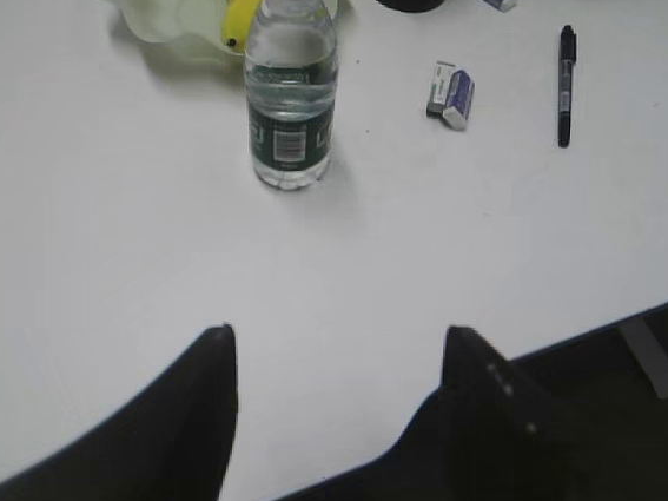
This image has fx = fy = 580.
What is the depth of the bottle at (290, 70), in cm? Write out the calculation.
Real size ≈ 5.4 cm
Edges: (245, 70), (337, 70)
Size in pixels = 337 - 245 = 92 px
Distance = focal length · real size / size in pixels = 580 · 5.4 / 92 = 34.0 cm
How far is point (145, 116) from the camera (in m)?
0.456
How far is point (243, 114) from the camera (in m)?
0.461
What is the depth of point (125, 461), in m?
0.071
